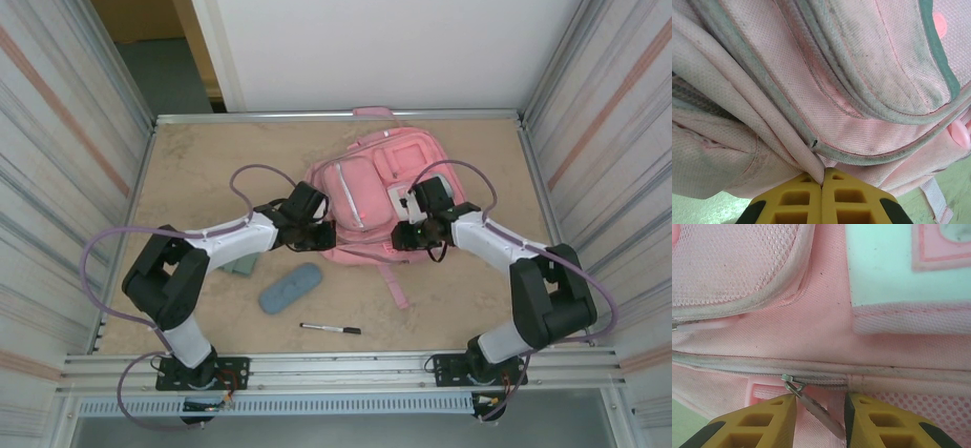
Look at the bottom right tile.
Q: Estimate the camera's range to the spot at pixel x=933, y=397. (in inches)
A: 3.1
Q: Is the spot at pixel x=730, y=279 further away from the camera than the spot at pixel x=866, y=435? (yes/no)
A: yes
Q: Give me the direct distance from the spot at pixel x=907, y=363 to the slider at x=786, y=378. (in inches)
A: 2.3
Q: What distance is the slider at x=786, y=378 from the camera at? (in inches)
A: 3.7
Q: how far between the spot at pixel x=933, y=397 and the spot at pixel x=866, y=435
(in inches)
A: 1.6
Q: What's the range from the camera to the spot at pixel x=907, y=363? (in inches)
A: 3.2
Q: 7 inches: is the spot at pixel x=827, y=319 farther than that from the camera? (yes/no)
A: no
